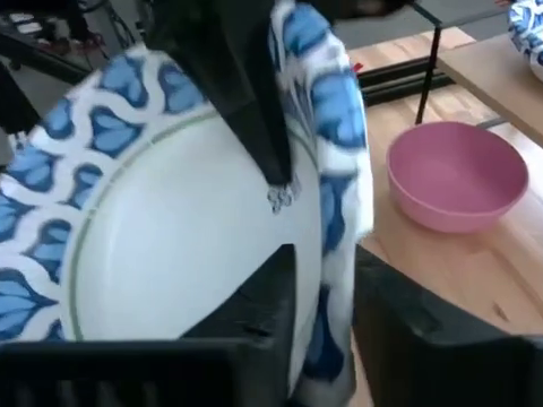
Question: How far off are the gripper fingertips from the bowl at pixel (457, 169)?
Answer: About 16.0 inches

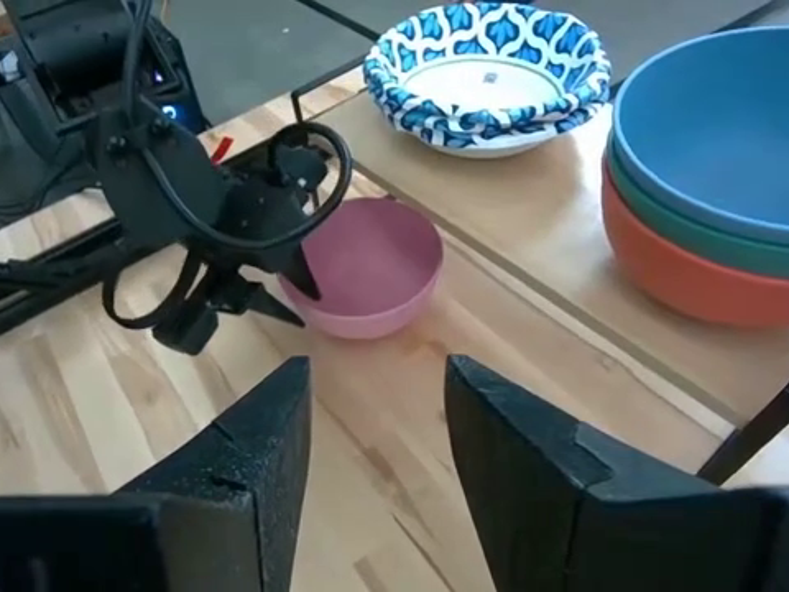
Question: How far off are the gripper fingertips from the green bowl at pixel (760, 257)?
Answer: About 8.3 inches

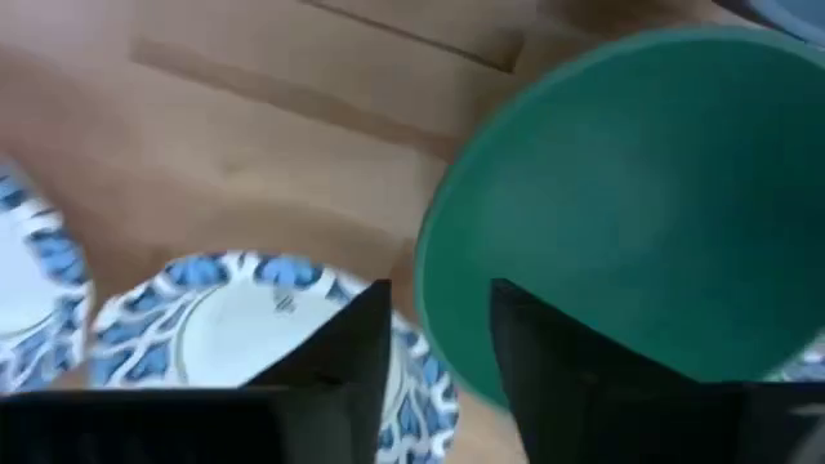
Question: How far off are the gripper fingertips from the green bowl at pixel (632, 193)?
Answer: About 4.6 inches

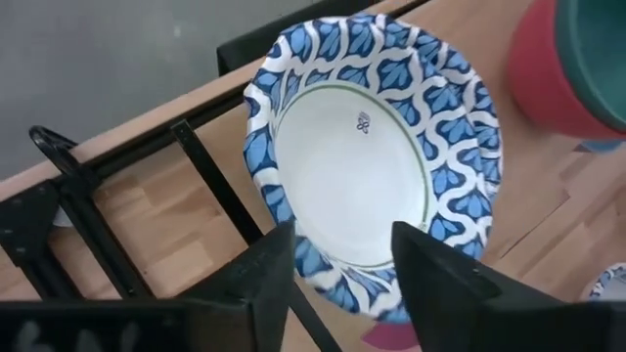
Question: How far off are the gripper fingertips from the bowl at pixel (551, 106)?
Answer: About 9.1 inches

